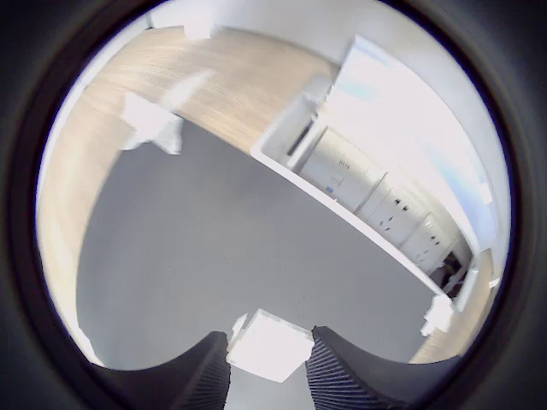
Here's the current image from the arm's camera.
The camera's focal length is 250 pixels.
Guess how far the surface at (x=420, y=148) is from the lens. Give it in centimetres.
18.1 cm.
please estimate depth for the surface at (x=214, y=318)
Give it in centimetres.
16.5 cm.
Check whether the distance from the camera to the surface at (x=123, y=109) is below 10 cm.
Nope.
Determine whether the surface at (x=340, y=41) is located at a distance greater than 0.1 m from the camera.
Yep.
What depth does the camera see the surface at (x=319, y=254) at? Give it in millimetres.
175 mm.
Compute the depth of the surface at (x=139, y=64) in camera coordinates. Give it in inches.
7.4 in.
